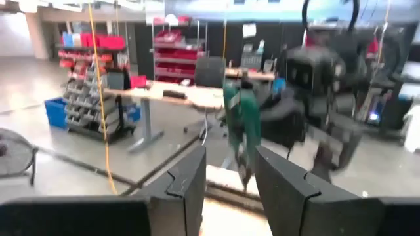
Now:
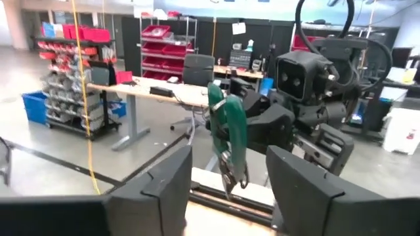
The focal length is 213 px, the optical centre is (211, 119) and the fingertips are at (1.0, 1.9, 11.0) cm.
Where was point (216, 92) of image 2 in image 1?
[230, 88]
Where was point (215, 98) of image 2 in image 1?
[229, 93]
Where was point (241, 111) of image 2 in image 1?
[254, 105]
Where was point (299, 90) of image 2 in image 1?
[308, 83]
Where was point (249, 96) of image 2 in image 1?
[261, 92]
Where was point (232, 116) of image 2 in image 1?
[246, 110]
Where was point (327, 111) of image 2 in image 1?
[336, 103]
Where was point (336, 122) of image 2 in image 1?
[346, 113]
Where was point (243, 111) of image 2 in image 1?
[257, 105]
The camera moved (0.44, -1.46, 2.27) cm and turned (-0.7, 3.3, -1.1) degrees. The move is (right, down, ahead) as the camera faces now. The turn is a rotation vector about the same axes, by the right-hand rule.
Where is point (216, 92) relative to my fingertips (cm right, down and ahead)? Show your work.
In image 1: (230, 88)
Lens distortion: small
With the camera's turn undone = (230, 88) rotated by (0.7, -3.3, 1.1) degrees = (218, 86)
Shift in y = 86 - 92 = -6 px, too small to triangulate
Depth by eye ≈ 19.5 cm
Right of the camera = (x - centre x) · depth / focal length = (216 - 211) · 19.5 / 213 = 0.5 cm
Down from the camera = (y - centre y) · depth / focal length = (92 - 119) · 19.5 / 213 = -2.5 cm
From the fingertips = (right, down, depth) - fingertips = (0.5, -2.5, 19.5) - (1.0, 1.9, 11.0) = (-0.5, -4.4, 8.5) cm
Would closing now pinch that exact spot? no
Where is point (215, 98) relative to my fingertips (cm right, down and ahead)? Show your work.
In image 1: (229, 93)
Lens distortion: small
With the camera's turn undone = (229, 93) rotated by (0.7, -3.3, 1.1) degrees = (217, 91)
Shift in y = 91 - 98 = -7 px, too small to triangulate
Depth by eye ≈ 19.5 cm
Right of the camera = (x - centre x) · depth / focal length = (215 - 211) · 19.5 / 213 = 0.4 cm
Down from the camera = (y - centre y) · depth / focal length = (98 - 119) · 19.5 / 213 = -1.9 cm
From the fingertips = (right, down, depth) - fingertips = (0.4, -1.9, 19.5) - (1.0, 1.9, 11.0) = (-0.6, -3.8, 8.5) cm
Would closing now pinch that exact spot? no
